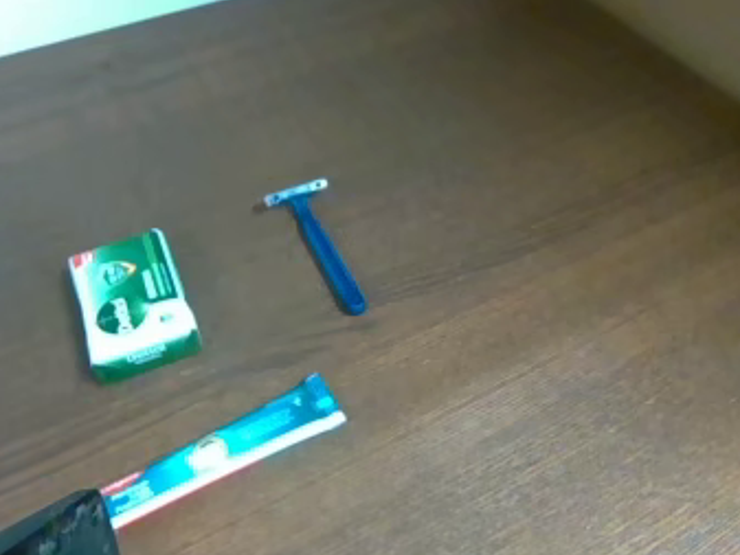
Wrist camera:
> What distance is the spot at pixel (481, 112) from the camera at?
57.3cm
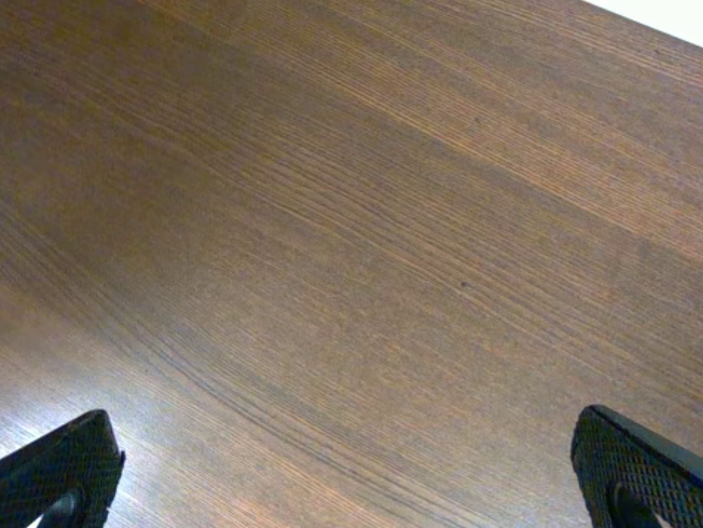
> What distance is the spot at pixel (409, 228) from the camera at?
38.0cm
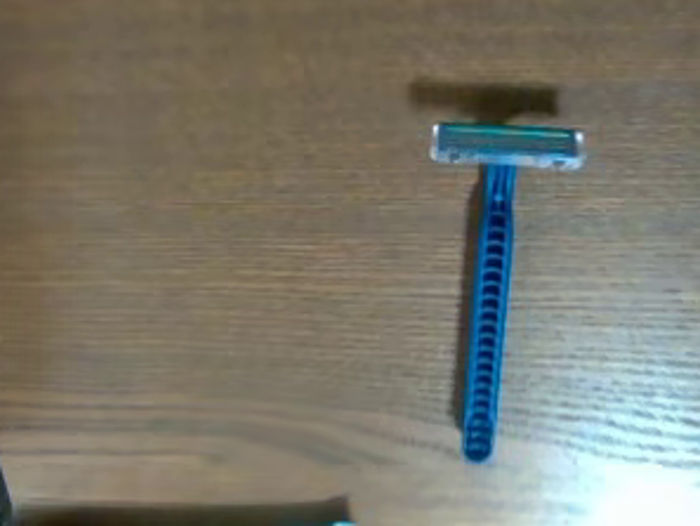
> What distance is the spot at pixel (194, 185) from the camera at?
25.1cm
